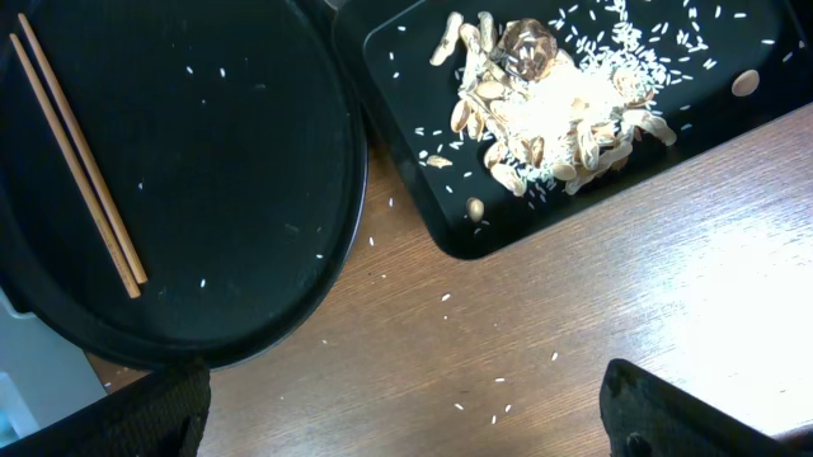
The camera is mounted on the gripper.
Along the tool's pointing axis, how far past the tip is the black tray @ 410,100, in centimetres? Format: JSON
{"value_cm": 23.9}

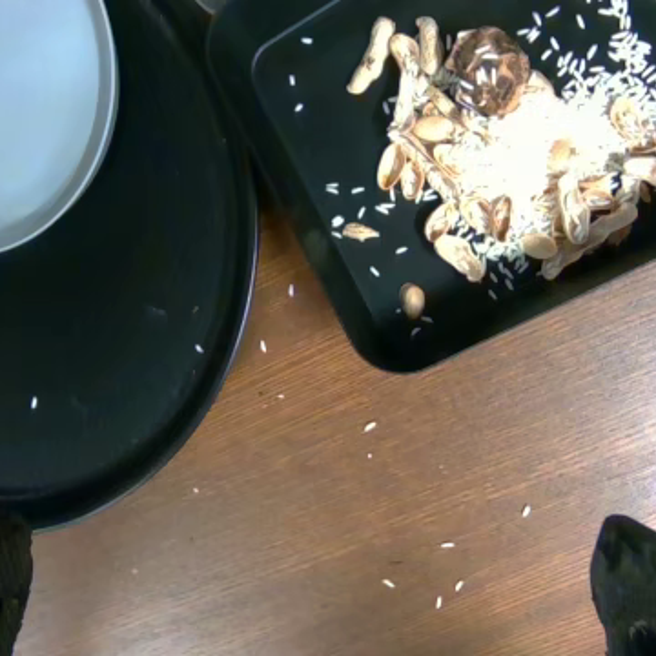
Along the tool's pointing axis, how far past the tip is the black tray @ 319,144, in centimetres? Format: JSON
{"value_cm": 23.9}

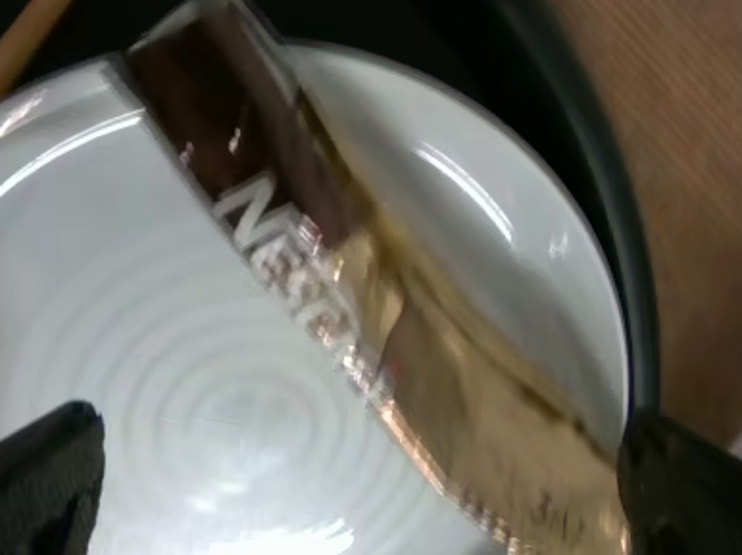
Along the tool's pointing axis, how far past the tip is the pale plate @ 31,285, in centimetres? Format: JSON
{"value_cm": 4.5}

